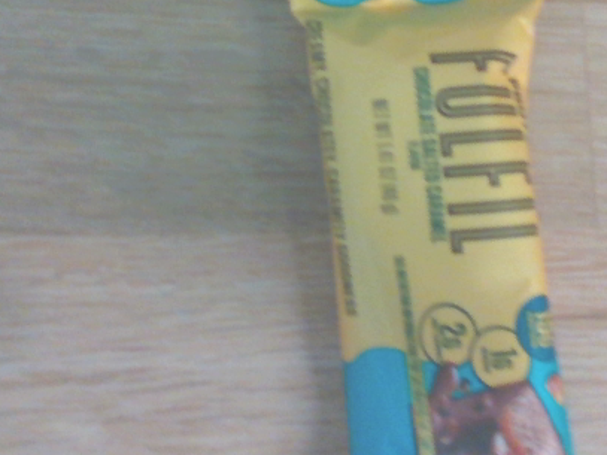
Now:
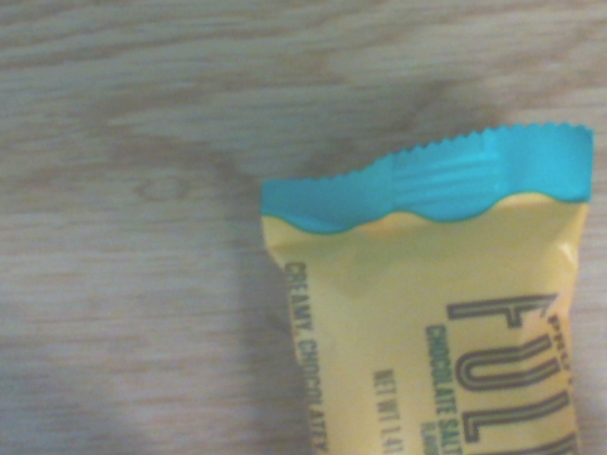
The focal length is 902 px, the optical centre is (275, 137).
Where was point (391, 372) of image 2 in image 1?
[386, 101]
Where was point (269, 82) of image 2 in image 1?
out of view
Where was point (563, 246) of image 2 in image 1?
[522, 20]
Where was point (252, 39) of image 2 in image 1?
out of view
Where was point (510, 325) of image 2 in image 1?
[478, 69]
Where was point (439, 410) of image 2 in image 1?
[421, 132]
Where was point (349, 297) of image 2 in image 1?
[357, 47]
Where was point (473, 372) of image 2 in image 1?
[449, 103]
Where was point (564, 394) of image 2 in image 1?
[518, 132]
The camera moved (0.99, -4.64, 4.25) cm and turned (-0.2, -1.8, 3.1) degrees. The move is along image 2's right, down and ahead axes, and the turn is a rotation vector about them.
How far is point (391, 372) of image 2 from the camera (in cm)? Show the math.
Match in image 1: (386, 101)
Lens distortion: small
Without the rotation = (386, 101) rotated by (0.2, 1.8, -3.1) degrees = (413, 91)
Shift in y = 91 - 372 = -281 px
Pixels from centre = 91 - 137 = -46 px
Depth = (focal length * move down - pixels from centre * move ahead) / shift = (902 * (-4.64) - (-46) * 4.25) / (-281) = (-4185.28 - (-195.5)) / (-281) = -3989.78 / (-281) = 14.2 cm
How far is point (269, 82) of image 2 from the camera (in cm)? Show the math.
Match in image 1: out of view, so can't triangulate
Depth ≈ 16.3 cm
